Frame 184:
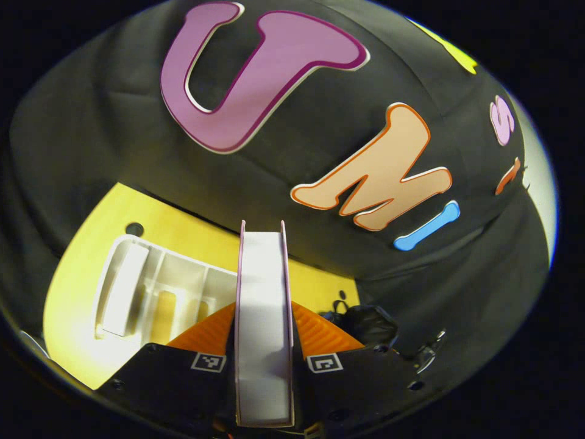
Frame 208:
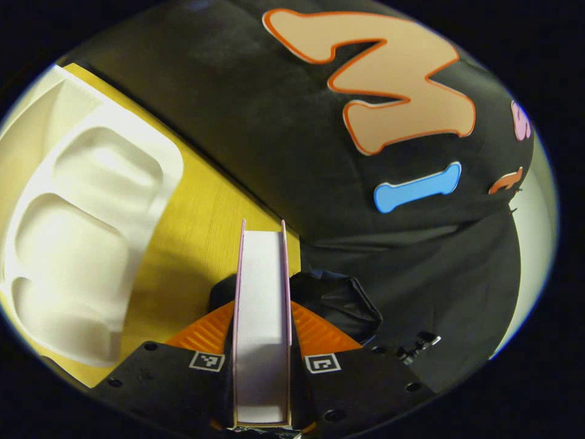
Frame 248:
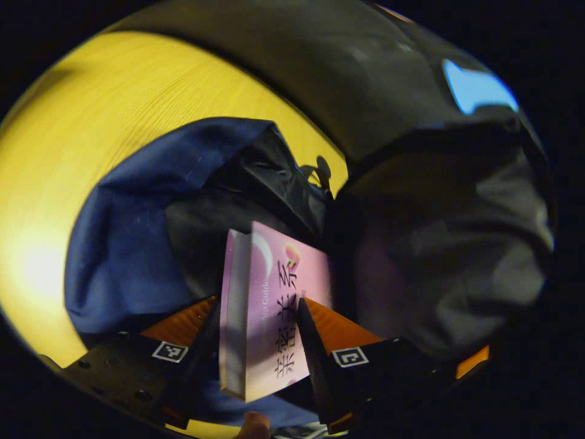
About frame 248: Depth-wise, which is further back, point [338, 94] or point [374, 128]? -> point [374, 128]
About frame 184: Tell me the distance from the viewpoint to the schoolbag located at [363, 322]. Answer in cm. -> approximately 52.5 cm
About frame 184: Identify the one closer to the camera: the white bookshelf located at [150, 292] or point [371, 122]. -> point [371, 122]
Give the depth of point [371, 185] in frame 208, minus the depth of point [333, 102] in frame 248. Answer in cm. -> 14.5 cm
